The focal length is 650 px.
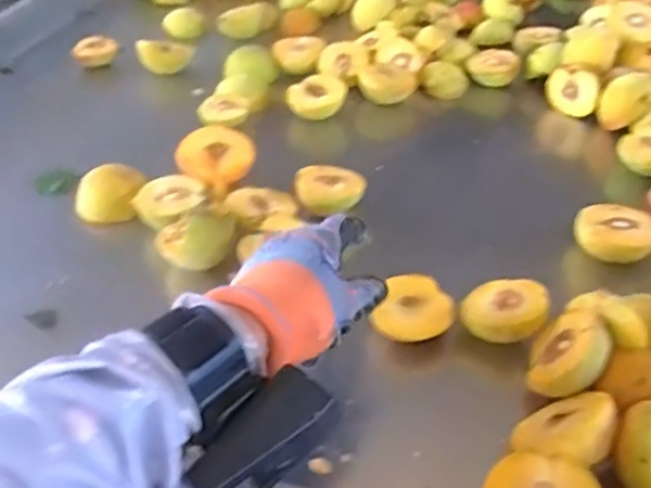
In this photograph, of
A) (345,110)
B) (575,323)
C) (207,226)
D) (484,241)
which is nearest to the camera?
(575,323)

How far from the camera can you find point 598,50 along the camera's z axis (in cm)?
72.0

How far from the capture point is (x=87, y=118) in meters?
0.821

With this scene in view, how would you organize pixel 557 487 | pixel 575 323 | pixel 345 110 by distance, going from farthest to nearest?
pixel 345 110
pixel 575 323
pixel 557 487

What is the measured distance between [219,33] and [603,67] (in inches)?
19.77

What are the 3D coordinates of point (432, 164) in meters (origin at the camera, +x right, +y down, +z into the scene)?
(0.107, -0.080, 0.648)

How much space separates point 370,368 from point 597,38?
18.76 inches

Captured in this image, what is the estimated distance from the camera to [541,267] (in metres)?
0.568

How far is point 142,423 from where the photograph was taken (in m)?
0.266

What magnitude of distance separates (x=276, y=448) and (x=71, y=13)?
34.44 inches

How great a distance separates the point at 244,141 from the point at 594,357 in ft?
1.248

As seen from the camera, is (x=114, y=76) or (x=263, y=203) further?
(x=114, y=76)

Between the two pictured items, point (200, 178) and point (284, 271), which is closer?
point (284, 271)

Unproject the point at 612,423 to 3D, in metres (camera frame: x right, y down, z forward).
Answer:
(0.165, 0.103, 0.374)

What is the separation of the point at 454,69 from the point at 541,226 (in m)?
0.261

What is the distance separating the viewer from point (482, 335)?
46.7 centimetres

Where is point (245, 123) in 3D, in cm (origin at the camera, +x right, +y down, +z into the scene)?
(-9.0, -13.6, 73.1)

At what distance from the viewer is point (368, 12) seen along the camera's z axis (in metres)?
0.908

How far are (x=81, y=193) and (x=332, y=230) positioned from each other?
0.302m

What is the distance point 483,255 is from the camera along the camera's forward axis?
581 mm

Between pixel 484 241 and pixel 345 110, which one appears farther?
pixel 345 110

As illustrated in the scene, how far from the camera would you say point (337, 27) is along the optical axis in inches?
37.48

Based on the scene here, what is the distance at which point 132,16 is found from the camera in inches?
39.84
